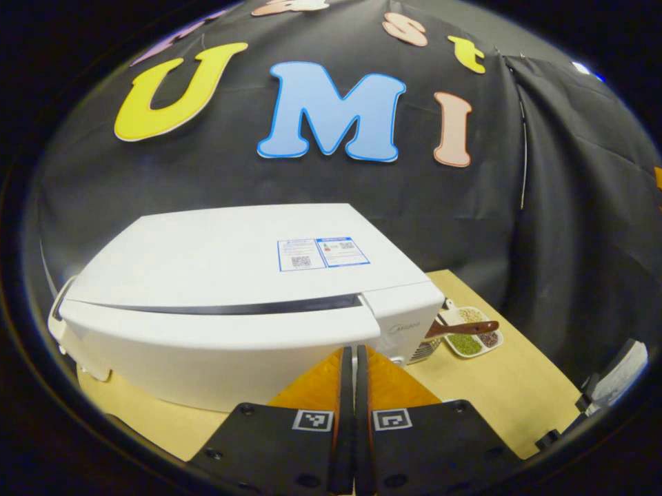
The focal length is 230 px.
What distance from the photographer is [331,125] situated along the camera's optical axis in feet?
1.472

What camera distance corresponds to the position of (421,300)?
0.562 feet

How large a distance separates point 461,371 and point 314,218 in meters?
0.452

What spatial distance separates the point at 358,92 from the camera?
1.377 feet

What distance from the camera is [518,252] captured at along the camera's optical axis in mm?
652

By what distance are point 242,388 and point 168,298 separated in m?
0.111

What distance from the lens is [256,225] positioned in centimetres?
29.3

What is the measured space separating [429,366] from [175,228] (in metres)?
0.540

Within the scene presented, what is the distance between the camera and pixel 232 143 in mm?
401

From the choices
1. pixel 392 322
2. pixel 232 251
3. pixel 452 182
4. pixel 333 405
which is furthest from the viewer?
pixel 452 182

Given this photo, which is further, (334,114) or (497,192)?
(497,192)

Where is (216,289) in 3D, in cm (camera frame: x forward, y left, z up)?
(16.5, 9.8, -3.9)

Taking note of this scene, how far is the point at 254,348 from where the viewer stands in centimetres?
12.5

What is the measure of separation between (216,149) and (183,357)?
45.7 centimetres

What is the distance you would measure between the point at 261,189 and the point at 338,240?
30.3 cm

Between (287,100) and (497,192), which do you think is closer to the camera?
(287,100)

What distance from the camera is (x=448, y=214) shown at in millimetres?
627

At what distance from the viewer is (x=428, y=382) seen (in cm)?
32.0

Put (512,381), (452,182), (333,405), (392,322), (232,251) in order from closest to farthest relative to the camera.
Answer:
(333,405)
(392,322)
(232,251)
(512,381)
(452,182)

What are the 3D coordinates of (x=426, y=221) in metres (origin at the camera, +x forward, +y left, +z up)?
(0.619, -0.288, 0.093)

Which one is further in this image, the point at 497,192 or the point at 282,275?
the point at 497,192

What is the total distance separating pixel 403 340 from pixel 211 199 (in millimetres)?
482

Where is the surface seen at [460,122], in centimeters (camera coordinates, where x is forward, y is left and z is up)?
(51.4, -40.4, 47.0)
